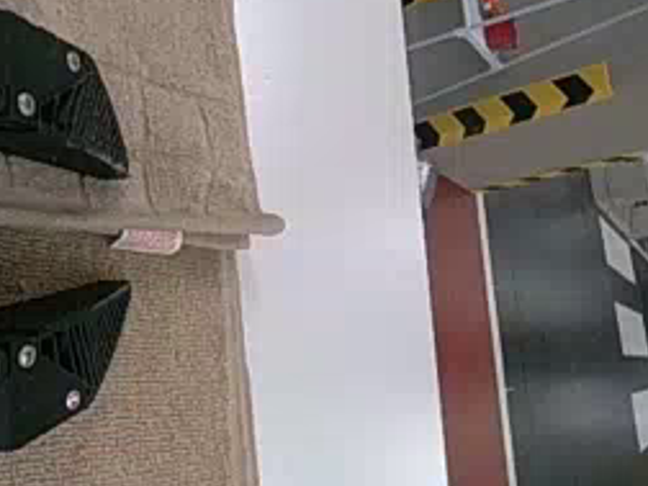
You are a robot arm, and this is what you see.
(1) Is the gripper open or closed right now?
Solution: It's open, with a clear gap between the two fingers.
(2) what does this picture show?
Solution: A gripper's black fingers held either side of a folded edge of tan fabric with a small tag, beside a white strip and a surface with road-like markings.
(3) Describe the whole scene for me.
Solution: Two black ribbed gripper fingers come in from the left over tan textured fabric with a folded edge and a small pale tag. A plain white strip runs down the middle of the view. To the right there's a printed-looking road or floor layout with a dark lane, white dashes, a red-brown band and yellow-black hazard stripes.
(4) Give me the depth of the spot at pixel (196, 50).
Solution: about 265 millimetres
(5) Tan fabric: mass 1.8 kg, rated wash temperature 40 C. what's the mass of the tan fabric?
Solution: The tan fabric's mass is 1.8 kg.
(6) What distance is the small pale tag at (150, 240) from the camera at?
Solution: about 217 millimetres
